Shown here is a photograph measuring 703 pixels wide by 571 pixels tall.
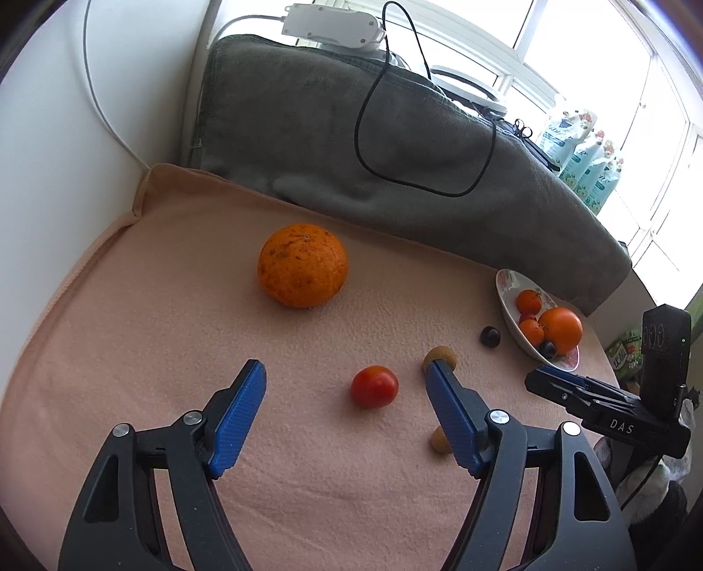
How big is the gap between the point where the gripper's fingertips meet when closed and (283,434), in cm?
6.4

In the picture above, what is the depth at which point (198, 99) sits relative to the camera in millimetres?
215

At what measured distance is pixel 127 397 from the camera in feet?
0.377

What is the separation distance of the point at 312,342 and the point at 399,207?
18.6cm

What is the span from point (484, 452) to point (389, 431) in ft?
0.384

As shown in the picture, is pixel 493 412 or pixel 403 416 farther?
pixel 403 416

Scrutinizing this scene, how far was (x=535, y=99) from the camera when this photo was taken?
71.2 cm

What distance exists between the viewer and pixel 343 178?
0.287m

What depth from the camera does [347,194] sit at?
296mm

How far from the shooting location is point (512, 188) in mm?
269

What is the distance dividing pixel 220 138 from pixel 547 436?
364 millimetres

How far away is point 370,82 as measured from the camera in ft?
0.695

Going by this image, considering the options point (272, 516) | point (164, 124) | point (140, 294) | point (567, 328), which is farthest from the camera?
point (567, 328)

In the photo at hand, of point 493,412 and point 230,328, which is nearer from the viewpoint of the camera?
point 493,412

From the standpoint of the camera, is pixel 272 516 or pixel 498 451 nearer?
pixel 498 451

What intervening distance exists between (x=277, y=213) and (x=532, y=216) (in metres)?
0.329

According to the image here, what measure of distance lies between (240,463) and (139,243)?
21.0cm

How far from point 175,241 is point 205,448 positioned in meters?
0.216

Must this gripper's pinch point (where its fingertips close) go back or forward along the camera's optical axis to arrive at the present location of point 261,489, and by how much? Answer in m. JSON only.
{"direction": "back", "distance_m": 0.018}

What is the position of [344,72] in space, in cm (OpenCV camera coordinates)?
(-0.2, -22.5, 21.0)

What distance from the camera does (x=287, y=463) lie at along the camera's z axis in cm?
13.0

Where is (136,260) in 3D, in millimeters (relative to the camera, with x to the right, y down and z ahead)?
(-185, -27, 184)

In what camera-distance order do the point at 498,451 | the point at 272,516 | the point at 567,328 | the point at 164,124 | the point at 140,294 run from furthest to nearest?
the point at 567,328 > the point at 164,124 > the point at 140,294 > the point at 272,516 > the point at 498,451

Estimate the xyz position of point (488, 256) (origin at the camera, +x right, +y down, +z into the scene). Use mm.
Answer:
(203, -50, 345)

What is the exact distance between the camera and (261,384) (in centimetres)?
10.7

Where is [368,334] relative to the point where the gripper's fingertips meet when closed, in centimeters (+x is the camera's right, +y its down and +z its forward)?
(1.9, 0.2, 9.3)

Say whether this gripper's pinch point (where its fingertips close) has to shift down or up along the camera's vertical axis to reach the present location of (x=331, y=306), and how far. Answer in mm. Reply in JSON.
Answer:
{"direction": "up", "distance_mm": 21}
